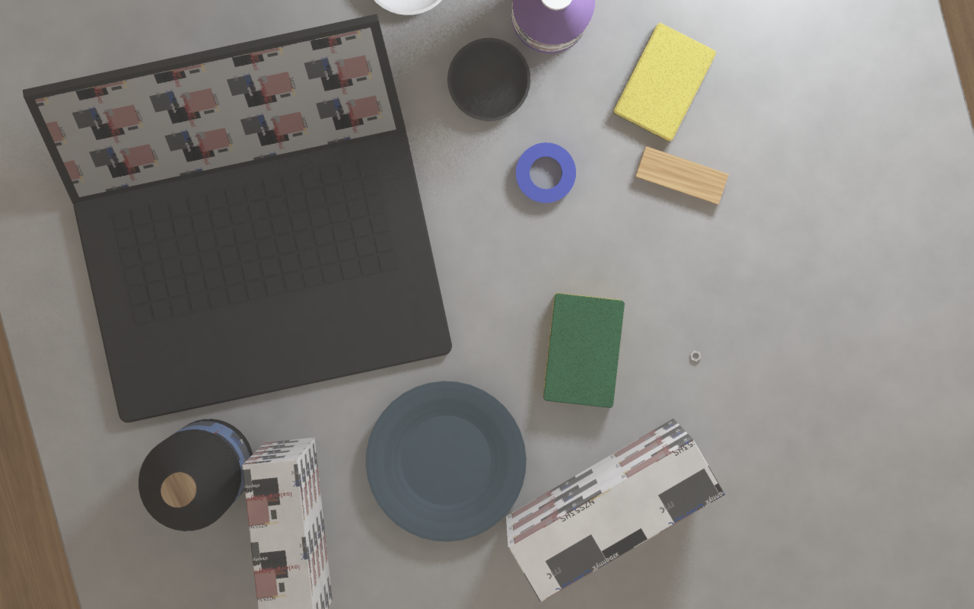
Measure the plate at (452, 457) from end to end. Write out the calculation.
Actual size ~ 15.7 cm
Edge pixels: (374, 497), (517, 425)
Apparent size = sqrt((517 - 374)**2 + (497 - 425)**2) = 160 px
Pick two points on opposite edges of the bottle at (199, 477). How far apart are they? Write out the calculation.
Actual size ~ 8.5 cm
Edge pixels: (163, 441), (229, 507)
Apparent size = sqrt((229 - 163)**2 + (507 - 441)**2) = 93 px
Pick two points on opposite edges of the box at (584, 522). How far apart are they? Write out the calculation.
Actual size ~ 19.1 cm
Edge pixels: (518, 562), (702, 454)
Apparent size = sqrt((702 - 518)**2 + (562 - 454)**2) = 213 px
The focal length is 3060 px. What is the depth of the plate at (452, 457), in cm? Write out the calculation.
Distance = focal length * actual size / apparent size = 3060 * 15.7 / 160 = 300.3 cm
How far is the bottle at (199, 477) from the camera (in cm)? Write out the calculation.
Distance = focal length * actual size / apparent size = 3060 * 8.5 / 93 = 279.7 cm
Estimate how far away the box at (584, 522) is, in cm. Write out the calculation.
Distance = focal length * actual size / apparent size = 3060 * 19.1 / 213 = 274.4 cm
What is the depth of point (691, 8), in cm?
301.6
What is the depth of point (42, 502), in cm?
393.1
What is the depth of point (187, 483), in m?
2.72
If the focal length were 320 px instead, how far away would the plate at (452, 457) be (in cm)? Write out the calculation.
Distance = focal length * actual size / apparent size = 320 * 15.7 / 160 = 31.4 cm
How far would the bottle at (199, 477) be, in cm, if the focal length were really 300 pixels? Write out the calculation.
Distance = focal length * actual size / apparent size = 300 * 8.5 / 93 = 27.4 cm
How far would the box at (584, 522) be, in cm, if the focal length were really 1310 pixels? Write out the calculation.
Distance = focal length * actual size / apparent size = 1310 * 19.1 / 213 = 117.5 cm
